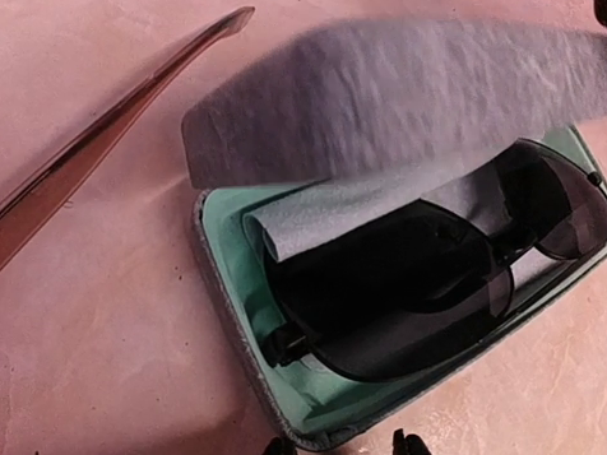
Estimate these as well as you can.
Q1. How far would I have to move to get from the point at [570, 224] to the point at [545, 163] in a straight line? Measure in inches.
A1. Roughly 1.0 inches in a straight line.

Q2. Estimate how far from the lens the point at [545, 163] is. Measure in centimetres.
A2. 14.3 centimetres or so.

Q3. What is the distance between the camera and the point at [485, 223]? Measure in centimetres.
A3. I'd say 12.8 centimetres.

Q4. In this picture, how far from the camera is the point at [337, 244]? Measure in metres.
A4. Its depth is about 0.107 metres.

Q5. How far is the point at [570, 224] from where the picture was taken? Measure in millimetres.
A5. Looks like 133 millimetres.

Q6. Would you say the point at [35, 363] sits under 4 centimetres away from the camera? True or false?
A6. False.

